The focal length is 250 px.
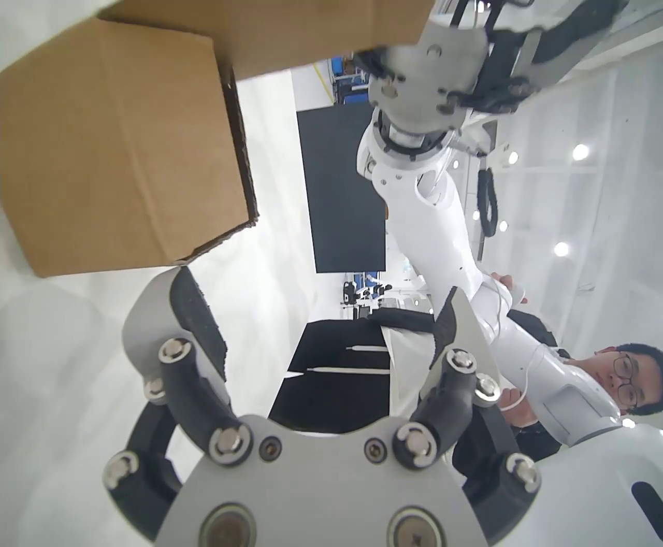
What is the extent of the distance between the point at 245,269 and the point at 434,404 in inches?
10.70

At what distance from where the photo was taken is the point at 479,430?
0.073 m

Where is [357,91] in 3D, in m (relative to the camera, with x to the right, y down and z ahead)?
(0.821, -4.522, 5.881)

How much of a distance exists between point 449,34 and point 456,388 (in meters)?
0.178

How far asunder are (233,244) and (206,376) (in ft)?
0.732

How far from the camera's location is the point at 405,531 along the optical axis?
4.4cm

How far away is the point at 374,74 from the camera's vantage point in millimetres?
139

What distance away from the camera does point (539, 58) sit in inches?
4.09

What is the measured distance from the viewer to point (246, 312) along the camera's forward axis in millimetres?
306

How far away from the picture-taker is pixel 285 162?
461 millimetres

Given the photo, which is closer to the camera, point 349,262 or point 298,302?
point 298,302

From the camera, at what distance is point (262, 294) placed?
1.154 feet

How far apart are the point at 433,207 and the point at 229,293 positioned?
0.256 m

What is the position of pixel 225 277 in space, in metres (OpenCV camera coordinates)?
(-0.104, 0.001, 0.262)

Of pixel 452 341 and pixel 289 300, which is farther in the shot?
pixel 289 300

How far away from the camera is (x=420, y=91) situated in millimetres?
143

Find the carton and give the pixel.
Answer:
(118,155)

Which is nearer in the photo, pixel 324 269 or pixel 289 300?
pixel 289 300
